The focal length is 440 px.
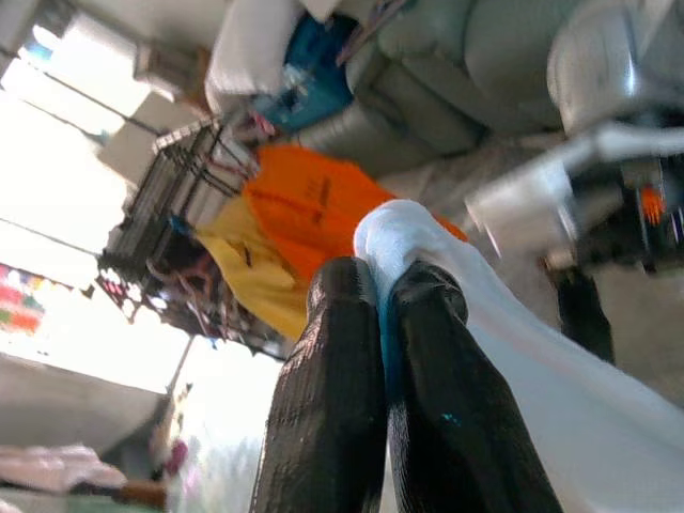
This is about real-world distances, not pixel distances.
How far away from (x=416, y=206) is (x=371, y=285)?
0.034 m

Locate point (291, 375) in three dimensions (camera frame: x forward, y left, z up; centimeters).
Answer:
(6.4, 0.8, -1.8)

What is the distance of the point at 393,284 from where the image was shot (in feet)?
0.275

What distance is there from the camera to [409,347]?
6.6 cm

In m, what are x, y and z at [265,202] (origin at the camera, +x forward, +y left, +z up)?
(0.878, 0.161, 0.111)

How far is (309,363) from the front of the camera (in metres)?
0.063

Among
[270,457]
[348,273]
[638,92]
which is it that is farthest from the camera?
[638,92]

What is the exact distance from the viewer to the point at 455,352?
65 mm

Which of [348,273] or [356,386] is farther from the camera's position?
[348,273]

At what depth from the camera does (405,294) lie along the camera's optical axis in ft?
0.253

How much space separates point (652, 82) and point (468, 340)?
20.2 cm

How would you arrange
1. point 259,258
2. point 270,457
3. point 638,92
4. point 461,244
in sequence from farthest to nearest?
point 259,258
point 638,92
point 461,244
point 270,457

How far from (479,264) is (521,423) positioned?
0.073 meters

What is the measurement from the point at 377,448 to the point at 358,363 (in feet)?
0.038

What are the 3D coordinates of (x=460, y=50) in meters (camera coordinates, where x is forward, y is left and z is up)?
(0.940, -0.250, 0.450)

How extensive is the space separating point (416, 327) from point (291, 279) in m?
0.801

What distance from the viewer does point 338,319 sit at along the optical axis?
0.226ft

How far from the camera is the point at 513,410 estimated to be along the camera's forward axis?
6.2 cm

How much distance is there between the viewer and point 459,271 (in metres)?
0.117

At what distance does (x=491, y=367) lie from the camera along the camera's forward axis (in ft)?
0.214

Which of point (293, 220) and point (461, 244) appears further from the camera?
point (293, 220)
